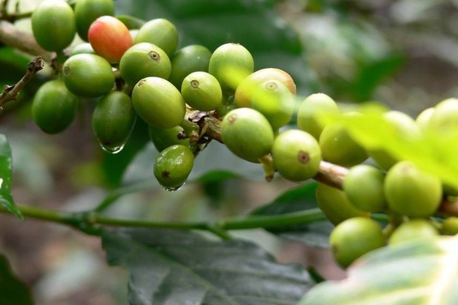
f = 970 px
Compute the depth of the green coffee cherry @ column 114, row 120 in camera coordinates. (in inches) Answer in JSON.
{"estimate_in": 9.6}
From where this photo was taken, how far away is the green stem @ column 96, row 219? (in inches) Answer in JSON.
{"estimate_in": 12.4}
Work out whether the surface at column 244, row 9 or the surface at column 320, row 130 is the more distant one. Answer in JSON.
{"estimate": "surface at column 244, row 9"}
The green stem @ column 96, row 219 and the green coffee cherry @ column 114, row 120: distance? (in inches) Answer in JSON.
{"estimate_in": 3.1}
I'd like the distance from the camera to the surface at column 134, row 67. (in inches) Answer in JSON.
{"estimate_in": 9.4}
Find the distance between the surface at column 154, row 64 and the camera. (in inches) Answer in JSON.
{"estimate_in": 9.4}
